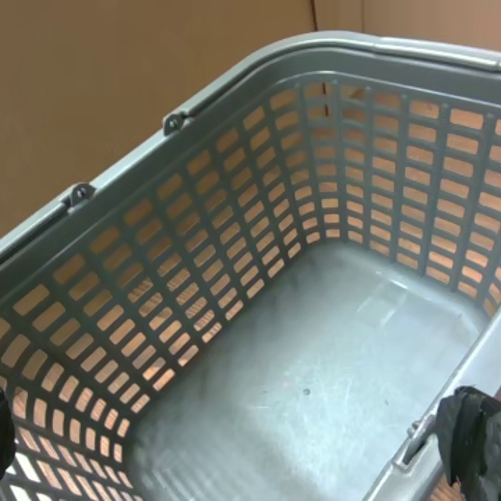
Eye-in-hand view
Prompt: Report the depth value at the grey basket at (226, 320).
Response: 52.1 cm

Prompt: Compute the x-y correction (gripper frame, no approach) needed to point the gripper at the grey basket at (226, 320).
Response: left by 0.7 cm; down by 22.9 cm

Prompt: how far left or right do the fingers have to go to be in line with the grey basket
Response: left by 0.7 cm

